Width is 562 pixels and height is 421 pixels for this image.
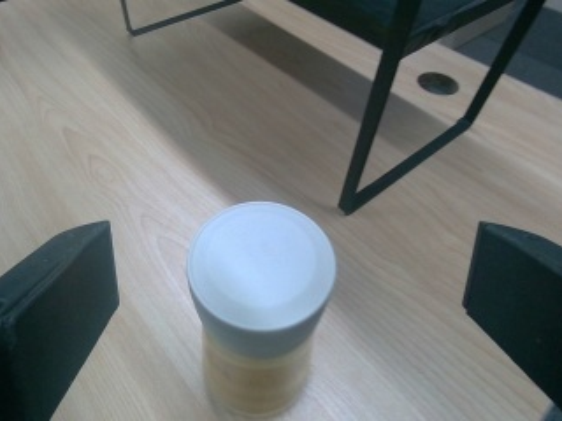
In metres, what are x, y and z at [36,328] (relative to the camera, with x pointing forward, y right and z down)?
(0.061, -0.041, 0.020)

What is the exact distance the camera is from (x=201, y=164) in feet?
1.658

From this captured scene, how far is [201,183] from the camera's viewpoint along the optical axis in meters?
0.484

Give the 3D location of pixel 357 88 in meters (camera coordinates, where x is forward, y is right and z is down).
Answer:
(0.634, 0.124, -0.200)

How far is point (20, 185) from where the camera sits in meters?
0.464

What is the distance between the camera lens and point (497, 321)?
9.3cm

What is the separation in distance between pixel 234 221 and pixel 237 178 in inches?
9.33

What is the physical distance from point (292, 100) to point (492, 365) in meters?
0.436

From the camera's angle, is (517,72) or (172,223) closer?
(172,223)

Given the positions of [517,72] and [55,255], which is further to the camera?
[517,72]

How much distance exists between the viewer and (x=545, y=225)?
470mm

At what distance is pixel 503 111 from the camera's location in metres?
0.611

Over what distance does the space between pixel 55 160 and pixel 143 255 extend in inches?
8.26

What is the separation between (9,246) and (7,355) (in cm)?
43.7

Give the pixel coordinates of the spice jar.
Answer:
(262, 307)

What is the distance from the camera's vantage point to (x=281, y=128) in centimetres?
56.1

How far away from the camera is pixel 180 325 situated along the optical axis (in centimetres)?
36.4

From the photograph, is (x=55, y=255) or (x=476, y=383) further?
(x=476, y=383)
